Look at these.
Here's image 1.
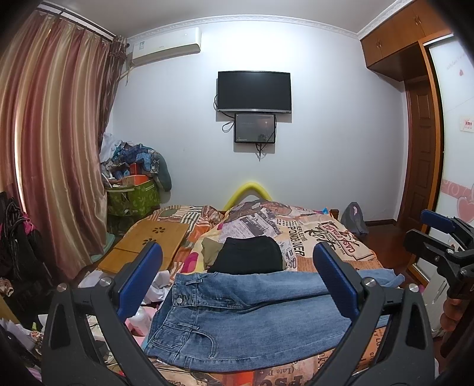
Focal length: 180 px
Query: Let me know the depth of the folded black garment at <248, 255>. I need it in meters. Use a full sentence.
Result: The distance from the camera to the folded black garment at <248, 255> is 0.65 meters.
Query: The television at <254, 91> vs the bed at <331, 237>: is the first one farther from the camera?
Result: Yes
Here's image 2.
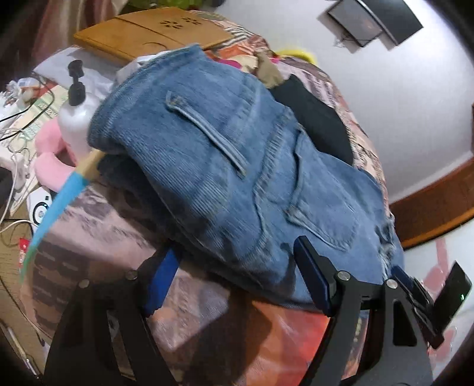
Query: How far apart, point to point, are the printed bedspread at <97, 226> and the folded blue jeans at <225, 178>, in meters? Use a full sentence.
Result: The 3D distance between the printed bedspread at <97, 226> and the folded blue jeans at <225, 178> comes to 0.08 meters.
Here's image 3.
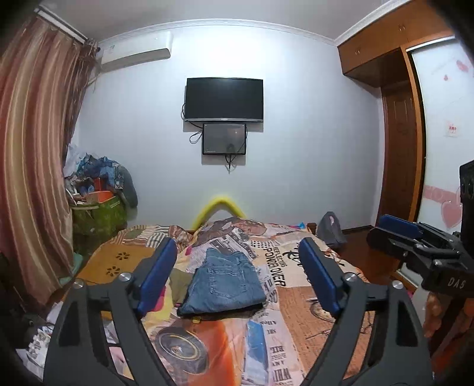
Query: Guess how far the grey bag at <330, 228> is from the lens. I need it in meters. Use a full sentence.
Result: The range from the camera to the grey bag at <330, 228> is 1.75 meters.
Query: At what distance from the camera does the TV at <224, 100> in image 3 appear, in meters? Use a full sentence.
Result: The TV at <224, 100> in image 3 lies at roughly 1.54 meters from the camera.
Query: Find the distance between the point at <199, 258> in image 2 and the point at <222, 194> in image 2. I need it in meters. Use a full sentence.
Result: The Euclidean distance from the point at <199, 258> in image 2 to the point at <222, 194> in image 2 measures 0.05 meters.
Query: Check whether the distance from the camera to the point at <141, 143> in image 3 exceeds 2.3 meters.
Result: No
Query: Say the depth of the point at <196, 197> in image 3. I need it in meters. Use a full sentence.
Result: The depth of the point at <196, 197> in image 3 is 1.76 meters.
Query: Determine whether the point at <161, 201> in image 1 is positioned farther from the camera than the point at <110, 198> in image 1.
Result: Yes
